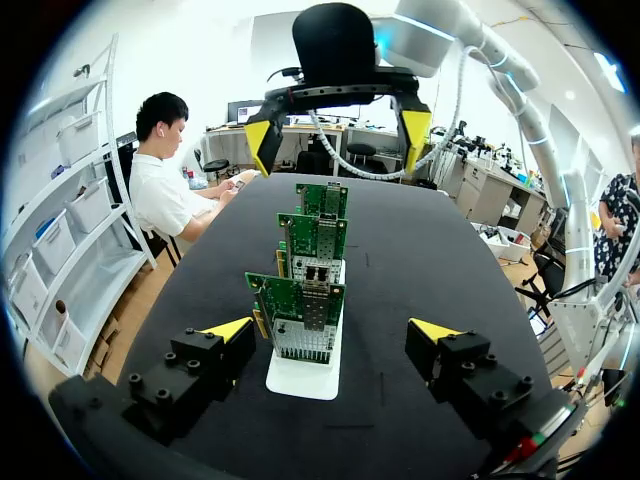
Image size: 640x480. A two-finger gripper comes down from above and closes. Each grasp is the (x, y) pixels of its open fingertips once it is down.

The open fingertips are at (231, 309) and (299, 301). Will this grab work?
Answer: No

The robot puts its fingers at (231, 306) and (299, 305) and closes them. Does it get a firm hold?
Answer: No

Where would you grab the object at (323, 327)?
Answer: [[238, 298], [353, 301]]

